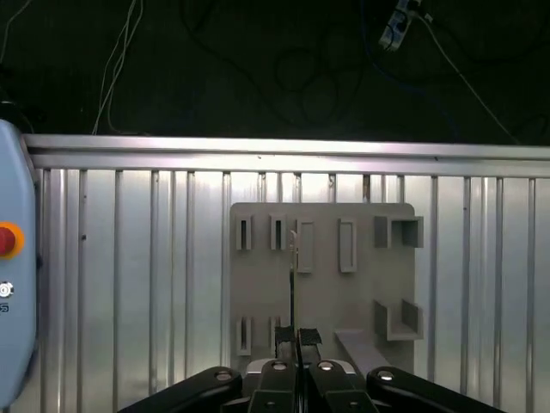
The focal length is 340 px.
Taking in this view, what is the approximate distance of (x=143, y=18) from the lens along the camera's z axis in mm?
1216

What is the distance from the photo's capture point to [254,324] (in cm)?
37.5

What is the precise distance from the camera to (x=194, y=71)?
1.219 m

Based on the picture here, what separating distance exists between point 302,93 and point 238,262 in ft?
3.260

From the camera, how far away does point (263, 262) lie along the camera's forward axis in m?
0.376

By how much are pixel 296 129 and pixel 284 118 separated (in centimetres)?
5.9

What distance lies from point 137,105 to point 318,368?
1.282 m

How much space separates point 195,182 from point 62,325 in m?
0.217

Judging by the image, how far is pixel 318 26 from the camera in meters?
1.236

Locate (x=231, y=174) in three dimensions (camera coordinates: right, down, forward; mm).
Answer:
(-47, -42, 384)

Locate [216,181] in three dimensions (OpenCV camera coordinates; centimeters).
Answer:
(-6.3, -3.4, 38.3)

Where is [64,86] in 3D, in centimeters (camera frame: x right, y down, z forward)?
(-75.0, -44.8, 120.6)

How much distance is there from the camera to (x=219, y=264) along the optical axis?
0.381m

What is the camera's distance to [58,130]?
1.199 m

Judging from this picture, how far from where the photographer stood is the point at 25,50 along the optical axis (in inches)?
47.46

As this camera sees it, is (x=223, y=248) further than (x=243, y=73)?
No

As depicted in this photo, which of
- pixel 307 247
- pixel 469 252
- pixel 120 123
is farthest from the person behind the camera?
pixel 120 123

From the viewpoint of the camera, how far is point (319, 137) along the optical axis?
1.233 metres

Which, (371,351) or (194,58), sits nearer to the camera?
(371,351)

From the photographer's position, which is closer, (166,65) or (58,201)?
(58,201)

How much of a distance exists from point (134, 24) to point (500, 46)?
135.7cm

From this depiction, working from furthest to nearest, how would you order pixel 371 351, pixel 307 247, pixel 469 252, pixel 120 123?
pixel 120 123, pixel 469 252, pixel 307 247, pixel 371 351

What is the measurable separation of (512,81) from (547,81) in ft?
0.447
